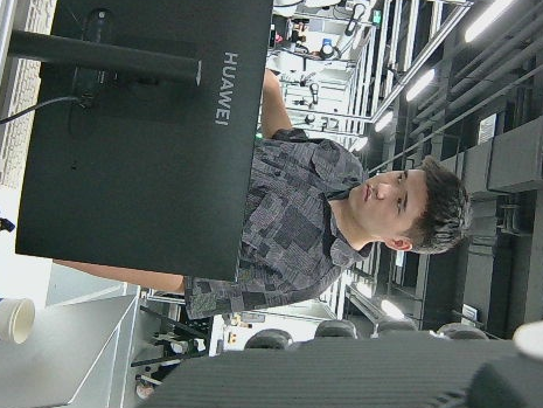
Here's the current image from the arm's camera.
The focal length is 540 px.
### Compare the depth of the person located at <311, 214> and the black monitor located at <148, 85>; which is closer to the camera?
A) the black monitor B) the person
A) the black monitor

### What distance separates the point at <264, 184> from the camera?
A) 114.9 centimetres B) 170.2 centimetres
A) 114.9 centimetres

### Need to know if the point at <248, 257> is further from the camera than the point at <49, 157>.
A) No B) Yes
B) Yes

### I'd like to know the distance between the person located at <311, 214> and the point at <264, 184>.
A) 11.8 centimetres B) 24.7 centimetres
A) 11.8 centimetres

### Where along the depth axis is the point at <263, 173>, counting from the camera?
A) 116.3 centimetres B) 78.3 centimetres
A) 116.3 centimetres

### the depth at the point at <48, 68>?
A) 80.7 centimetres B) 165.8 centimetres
A) 80.7 centimetres

